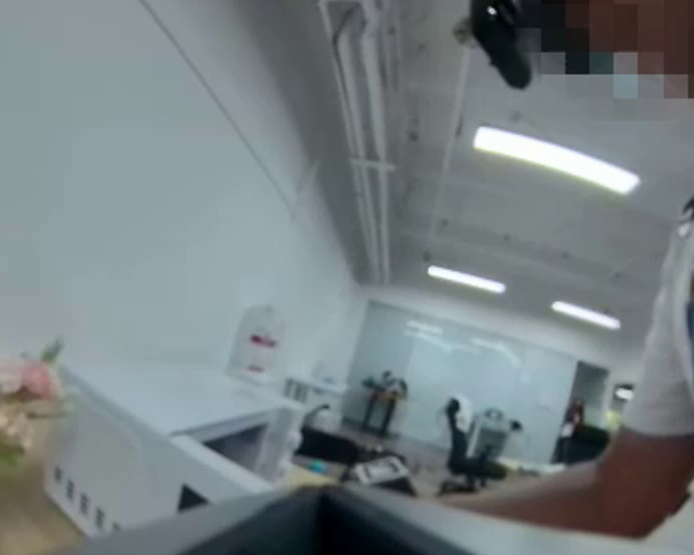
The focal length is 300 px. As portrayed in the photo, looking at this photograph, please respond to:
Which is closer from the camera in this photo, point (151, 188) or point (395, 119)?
point (151, 188)

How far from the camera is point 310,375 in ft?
11.943

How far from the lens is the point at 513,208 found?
3793 mm

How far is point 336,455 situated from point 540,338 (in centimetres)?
461.5

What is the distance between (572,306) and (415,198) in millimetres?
3110

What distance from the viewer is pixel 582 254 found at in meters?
3.999

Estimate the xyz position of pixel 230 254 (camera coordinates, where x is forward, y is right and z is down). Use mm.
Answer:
(1675, -662, -147)

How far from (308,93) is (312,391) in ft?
11.006

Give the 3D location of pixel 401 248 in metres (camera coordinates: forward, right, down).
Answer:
(5.375, 0.949, -0.520)

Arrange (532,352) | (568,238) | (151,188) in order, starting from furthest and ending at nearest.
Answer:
(532,352), (568,238), (151,188)

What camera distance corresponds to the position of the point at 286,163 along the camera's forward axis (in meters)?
2.090

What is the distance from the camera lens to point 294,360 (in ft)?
10.163

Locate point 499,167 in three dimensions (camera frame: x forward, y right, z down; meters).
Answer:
(3.251, 1.693, -1.255)

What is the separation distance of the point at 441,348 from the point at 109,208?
471.1 cm

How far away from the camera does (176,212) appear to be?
47.48 inches

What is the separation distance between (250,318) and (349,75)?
1605mm

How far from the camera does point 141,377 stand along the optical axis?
18.13 inches

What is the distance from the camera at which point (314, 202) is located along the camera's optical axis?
2.747 meters

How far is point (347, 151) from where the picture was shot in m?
3.275

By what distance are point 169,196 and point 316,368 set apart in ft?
9.380

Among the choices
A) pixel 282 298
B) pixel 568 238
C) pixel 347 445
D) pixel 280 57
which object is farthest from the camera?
pixel 568 238

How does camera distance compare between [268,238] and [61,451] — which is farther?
[268,238]

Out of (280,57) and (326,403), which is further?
(326,403)
